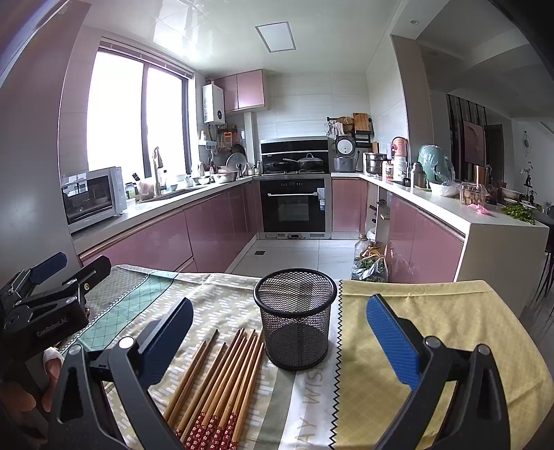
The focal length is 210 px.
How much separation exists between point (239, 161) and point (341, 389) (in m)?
2.479

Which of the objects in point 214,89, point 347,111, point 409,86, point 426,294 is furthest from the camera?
point 347,111

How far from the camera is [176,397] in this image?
0.174 meters

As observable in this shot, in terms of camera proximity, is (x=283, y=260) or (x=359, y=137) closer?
(x=283, y=260)

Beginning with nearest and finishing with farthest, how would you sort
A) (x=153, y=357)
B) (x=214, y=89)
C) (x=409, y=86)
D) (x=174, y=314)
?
(x=153, y=357), (x=174, y=314), (x=409, y=86), (x=214, y=89)

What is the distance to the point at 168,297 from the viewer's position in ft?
1.226

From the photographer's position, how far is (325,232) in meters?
2.511

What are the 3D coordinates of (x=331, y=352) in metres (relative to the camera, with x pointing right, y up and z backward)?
(0.068, -0.146, -0.242)

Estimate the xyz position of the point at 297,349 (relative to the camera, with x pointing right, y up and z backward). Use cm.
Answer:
(2.1, -11.9, -21.0)

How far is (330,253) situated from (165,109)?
2383 mm

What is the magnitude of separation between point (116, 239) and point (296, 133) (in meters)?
2.622

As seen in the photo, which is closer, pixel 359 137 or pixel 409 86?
pixel 409 86

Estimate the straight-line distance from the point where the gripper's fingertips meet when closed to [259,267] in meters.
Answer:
1.909

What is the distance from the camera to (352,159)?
2355mm

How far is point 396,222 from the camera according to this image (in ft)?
3.754

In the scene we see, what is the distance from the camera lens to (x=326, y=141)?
8.247ft

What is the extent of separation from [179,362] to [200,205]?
1.293 m

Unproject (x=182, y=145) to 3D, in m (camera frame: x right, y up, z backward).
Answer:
(-1.135, 1.120, -2.158)

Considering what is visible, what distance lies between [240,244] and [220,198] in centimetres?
59.4

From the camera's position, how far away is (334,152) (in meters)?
2.577

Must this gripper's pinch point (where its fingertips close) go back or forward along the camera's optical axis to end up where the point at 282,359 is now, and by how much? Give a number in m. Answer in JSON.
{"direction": "forward", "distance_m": 0.094}

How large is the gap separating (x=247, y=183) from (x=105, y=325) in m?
2.225

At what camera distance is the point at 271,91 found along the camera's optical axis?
248.6cm

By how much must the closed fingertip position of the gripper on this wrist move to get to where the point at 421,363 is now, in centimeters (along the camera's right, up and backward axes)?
(5.5, -1.2, 7.1)

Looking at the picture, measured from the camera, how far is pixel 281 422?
15.6 cm

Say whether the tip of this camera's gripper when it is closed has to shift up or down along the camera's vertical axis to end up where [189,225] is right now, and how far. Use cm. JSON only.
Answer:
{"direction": "up", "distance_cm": 12.5}

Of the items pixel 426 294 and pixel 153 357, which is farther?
pixel 426 294
